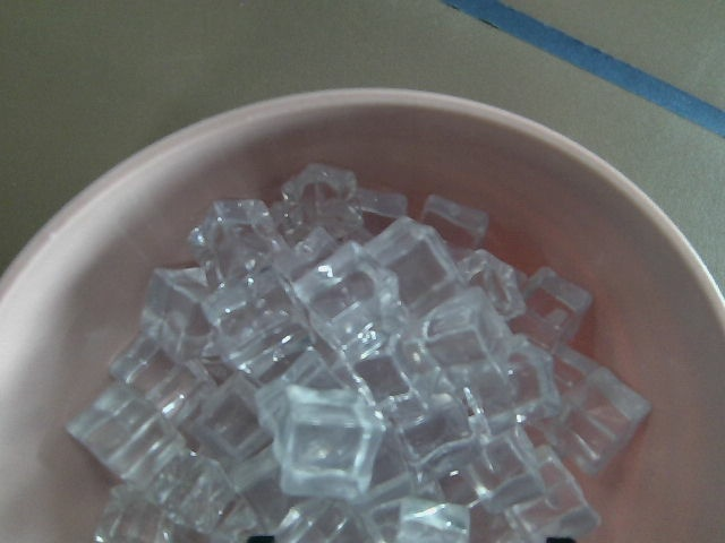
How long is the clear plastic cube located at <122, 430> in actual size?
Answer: 0.029 m.
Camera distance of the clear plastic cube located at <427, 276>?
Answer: 0.152 m.
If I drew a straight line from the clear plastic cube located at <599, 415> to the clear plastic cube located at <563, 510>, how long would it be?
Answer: 0.032 m.
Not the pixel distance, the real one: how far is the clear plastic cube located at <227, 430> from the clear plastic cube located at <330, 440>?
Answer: 0.054 m.
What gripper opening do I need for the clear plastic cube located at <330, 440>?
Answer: 0.026 m.
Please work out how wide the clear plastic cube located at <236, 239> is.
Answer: 0.026 m.
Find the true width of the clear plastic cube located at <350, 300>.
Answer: 0.026 m.
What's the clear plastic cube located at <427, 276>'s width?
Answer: 0.016 m.
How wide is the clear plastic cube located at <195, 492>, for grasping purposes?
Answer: 0.023 m.
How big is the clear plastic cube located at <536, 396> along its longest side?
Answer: 0.026 m.
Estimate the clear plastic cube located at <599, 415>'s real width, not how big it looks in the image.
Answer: 0.025 m.
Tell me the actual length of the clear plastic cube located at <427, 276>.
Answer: 0.027 m.
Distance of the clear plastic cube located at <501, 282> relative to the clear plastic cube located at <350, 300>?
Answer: 0.051 m.
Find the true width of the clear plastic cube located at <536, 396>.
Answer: 0.014 m.
